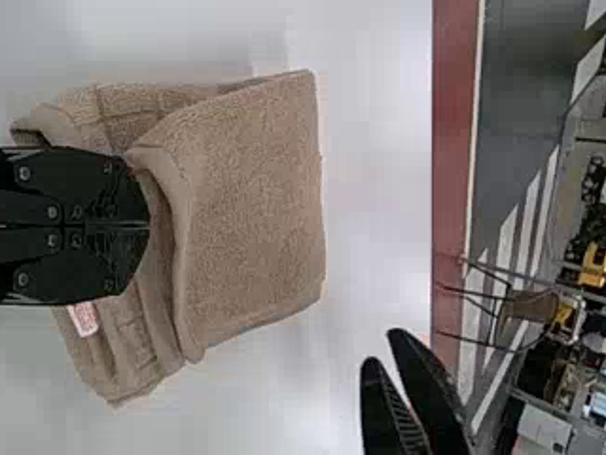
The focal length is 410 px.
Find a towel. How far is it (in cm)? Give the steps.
Location: (216, 143)
Edges: (158, 85), (217, 342)
Size in the image = √((217 − 158)² + (342 − 85)²) = 264 px
Real size ≈ 16.3 cm
Depth = focal length × real size ÷ size in the image = 410 × 16.3 ÷ 264 = 25.3 cm
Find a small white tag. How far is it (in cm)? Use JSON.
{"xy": [80, 315], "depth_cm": 21.6}
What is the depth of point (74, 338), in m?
0.224
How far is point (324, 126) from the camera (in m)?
0.377
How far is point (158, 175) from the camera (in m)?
0.208
